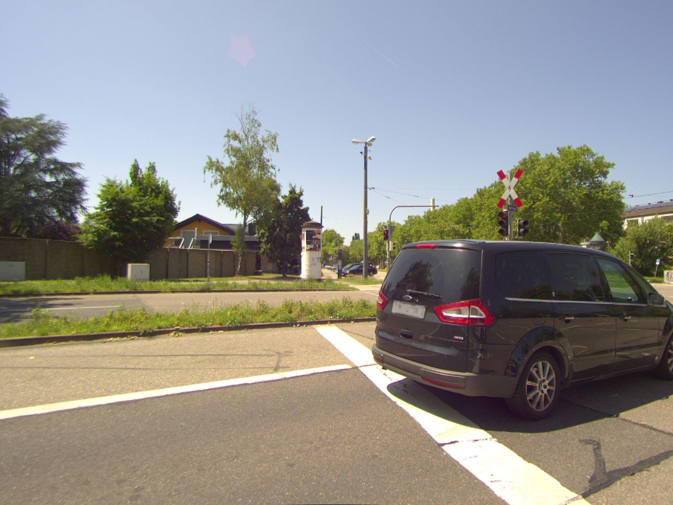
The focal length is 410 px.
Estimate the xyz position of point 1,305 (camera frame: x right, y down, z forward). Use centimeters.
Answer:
(-864, 132, 1063)

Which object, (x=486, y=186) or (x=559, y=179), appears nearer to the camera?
(x=559, y=179)

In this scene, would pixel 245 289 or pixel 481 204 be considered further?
pixel 481 204

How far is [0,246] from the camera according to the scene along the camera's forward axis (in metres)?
23.2

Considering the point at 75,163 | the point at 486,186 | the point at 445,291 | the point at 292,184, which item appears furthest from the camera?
the point at 486,186

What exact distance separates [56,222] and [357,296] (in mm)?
47535

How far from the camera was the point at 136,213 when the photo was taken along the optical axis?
24883 mm

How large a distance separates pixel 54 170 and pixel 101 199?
28456mm

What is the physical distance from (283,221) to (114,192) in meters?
13.9

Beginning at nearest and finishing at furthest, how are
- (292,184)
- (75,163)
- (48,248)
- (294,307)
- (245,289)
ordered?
(294,307) → (245,289) → (48,248) → (292,184) → (75,163)

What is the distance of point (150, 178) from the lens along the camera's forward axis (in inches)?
1072

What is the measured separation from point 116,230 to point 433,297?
83.4ft

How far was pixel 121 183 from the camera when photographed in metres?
26.1

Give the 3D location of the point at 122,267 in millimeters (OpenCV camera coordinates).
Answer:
(-14685, 976, 28363)

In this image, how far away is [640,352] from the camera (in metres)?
5.03

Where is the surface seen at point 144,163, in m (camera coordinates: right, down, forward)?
(-13.37, -5.92, 28.84)

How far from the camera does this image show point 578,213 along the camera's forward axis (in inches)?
1957

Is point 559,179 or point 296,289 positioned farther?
point 559,179

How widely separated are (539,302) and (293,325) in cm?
557

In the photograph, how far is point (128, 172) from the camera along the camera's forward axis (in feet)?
89.5

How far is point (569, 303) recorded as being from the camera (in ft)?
14.0

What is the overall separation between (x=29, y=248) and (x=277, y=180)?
62.9 feet

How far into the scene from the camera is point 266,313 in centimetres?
921
